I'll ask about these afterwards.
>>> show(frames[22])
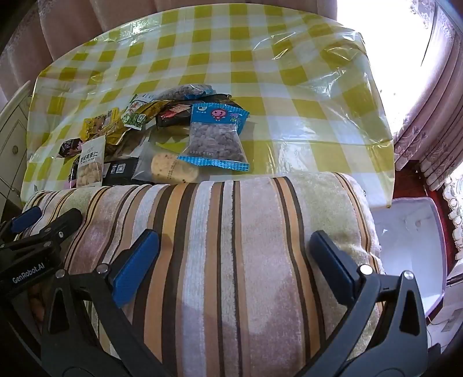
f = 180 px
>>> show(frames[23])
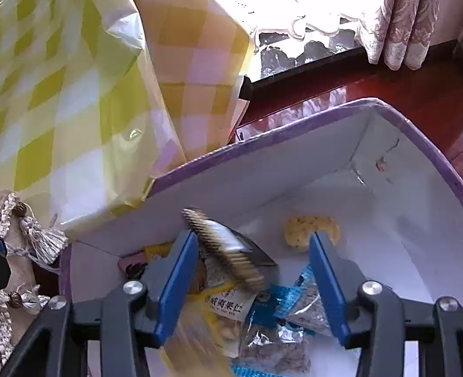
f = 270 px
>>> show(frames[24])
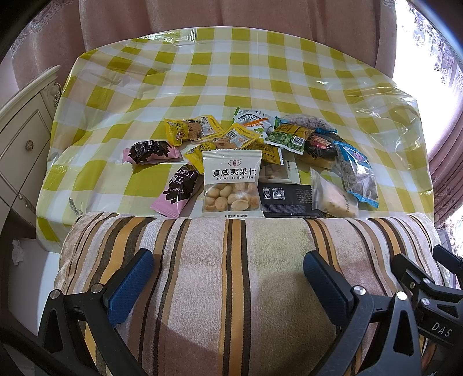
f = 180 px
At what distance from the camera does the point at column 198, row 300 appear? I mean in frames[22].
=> roughly 8.1 cm
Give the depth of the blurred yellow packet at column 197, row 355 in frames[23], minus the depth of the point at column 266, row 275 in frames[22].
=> 14.1 cm
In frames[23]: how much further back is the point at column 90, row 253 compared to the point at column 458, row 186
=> roughly 7.1 cm
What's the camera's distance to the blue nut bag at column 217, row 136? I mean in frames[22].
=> roughly 19.5 cm
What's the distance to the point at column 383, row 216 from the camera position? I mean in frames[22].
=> roughly 17.9 cm
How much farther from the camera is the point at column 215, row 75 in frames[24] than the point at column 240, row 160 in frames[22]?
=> 20.5 cm
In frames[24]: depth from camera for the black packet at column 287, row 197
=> roughly 19.6 cm
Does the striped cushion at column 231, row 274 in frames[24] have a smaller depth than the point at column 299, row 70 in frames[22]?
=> yes
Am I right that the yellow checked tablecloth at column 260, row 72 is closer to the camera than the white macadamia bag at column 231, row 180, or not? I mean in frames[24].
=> no
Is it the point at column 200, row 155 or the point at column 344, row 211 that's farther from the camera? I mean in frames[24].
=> the point at column 200, row 155
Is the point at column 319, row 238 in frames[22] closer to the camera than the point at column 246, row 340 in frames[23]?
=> yes
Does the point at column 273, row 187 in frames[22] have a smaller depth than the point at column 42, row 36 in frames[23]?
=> yes
